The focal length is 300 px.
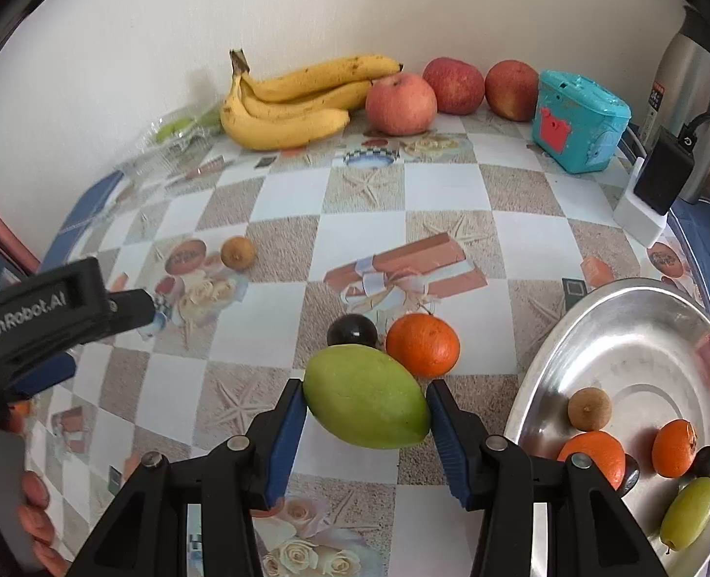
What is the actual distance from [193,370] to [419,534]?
0.585 ft

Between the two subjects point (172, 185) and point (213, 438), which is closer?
point (213, 438)

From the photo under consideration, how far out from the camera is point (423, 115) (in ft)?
0.811

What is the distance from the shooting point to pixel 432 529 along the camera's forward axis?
112mm

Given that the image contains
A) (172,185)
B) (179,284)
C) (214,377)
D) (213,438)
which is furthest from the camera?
(172,185)

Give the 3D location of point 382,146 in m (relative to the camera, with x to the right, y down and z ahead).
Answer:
(0.026, -0.140, 0.270)

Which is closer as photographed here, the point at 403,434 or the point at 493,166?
the point at 403,434

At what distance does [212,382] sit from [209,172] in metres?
0.264

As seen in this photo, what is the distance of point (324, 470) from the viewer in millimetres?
139

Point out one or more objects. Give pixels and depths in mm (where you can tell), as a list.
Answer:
- orange (422, 345): 134 mm
- steel bowl (623, 316)
- dark plum (351, 331): 153 mm
- mango (367, 403): 96 mm

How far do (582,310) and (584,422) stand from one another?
0.059 m

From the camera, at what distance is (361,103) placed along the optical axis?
0.297m

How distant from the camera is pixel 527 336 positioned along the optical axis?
0.509 feet

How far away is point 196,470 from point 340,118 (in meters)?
0.310

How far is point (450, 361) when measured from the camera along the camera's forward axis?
13.5 cm

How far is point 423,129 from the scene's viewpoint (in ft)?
0.873

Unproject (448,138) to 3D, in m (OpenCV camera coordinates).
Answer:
(0.093, -0.152, 0.265)

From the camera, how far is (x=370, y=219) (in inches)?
8.72
